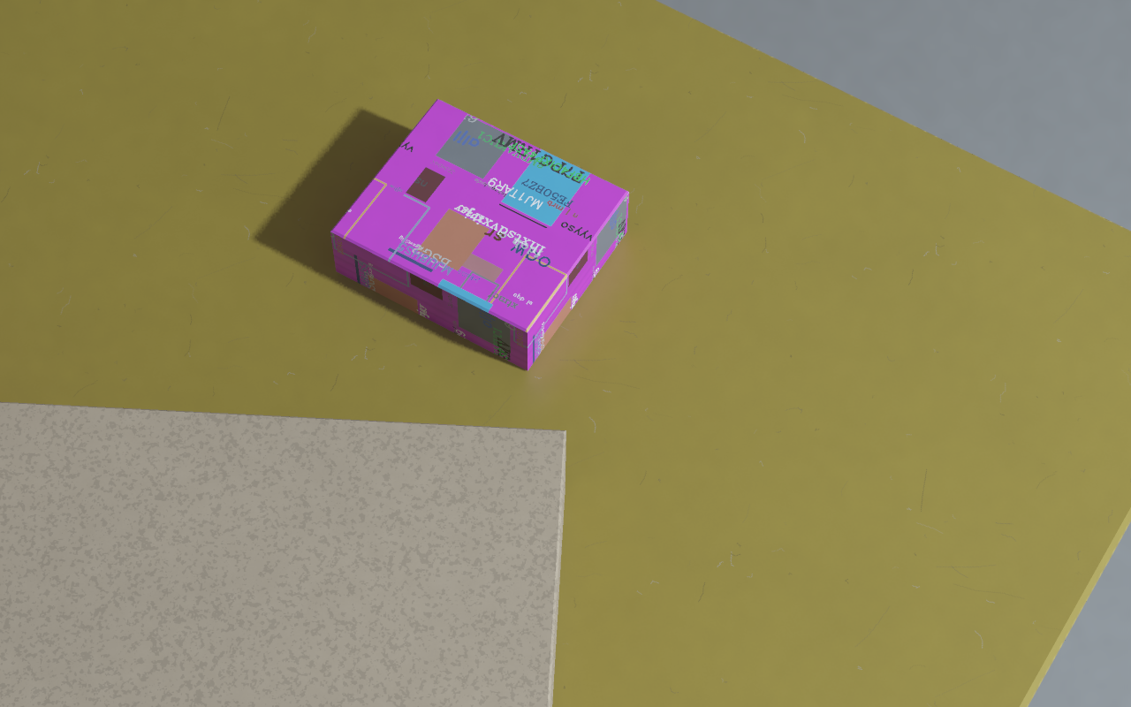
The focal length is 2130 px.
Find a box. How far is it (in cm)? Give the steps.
Pixel: (481, 232)
Edge pixels: (375, 176), (587, 286)
Size in the image = sqrt((587 - 375)**2 + (286 - 176)**2) = 239 px
True size ~ 9.1 cm
Distance from the camera = focal length * true size / size in the image = 2130 * 9.1 / 239 = 81.1 cm
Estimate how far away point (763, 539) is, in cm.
76.1
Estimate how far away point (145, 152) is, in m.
0.849
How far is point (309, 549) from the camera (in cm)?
70.6
